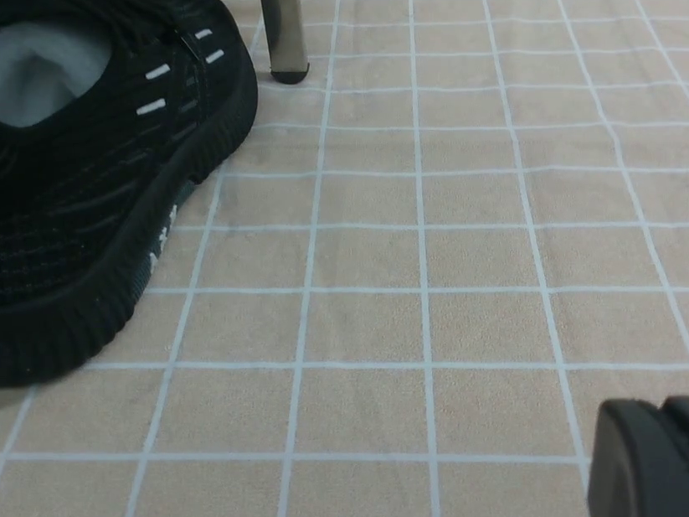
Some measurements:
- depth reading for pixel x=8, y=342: 275 mm
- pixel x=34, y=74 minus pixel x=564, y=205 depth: -52 mm
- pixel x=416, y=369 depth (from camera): 290 mm
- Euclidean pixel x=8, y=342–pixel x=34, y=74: 107 mm
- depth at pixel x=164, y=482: 260 mm
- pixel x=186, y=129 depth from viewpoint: 343 mm
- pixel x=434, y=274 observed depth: 326 mm
